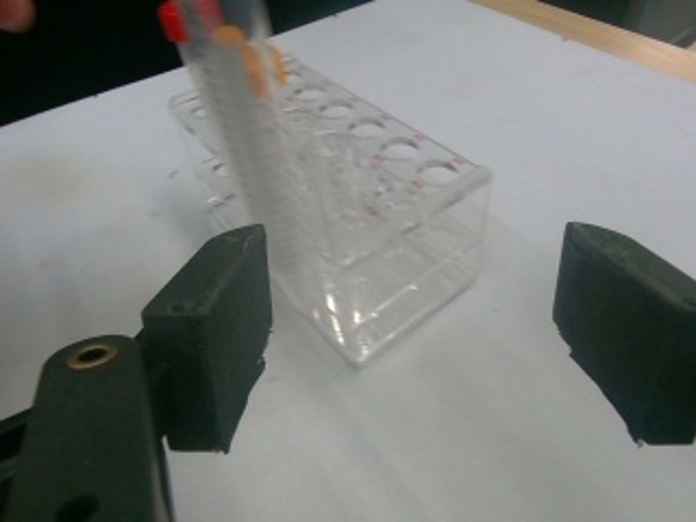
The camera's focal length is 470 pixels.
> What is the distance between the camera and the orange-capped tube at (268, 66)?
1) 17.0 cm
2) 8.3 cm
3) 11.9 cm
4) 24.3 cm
1)
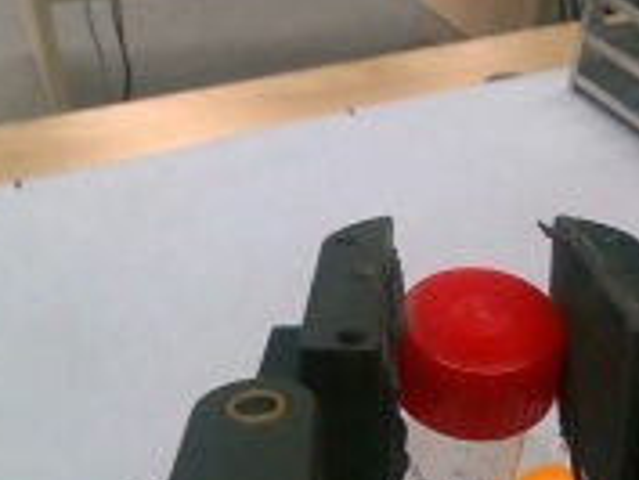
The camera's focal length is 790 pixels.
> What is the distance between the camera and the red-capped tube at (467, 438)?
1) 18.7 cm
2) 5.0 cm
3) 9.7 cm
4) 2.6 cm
3)
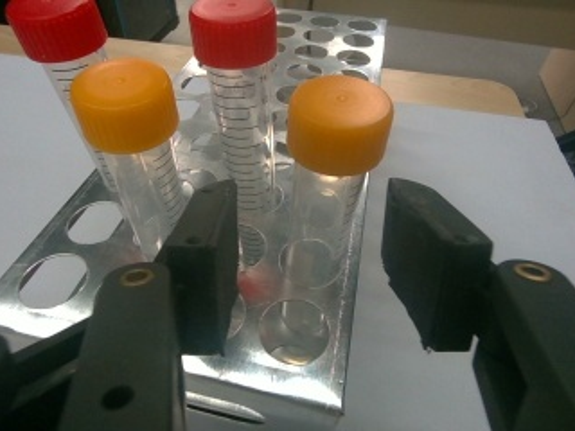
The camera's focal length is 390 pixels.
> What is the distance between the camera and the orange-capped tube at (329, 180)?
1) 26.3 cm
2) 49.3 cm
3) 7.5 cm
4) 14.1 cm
3)
